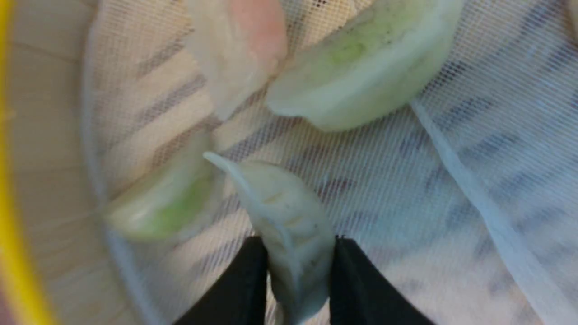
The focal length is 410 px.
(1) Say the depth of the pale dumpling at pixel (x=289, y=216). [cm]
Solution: 10.3 cm
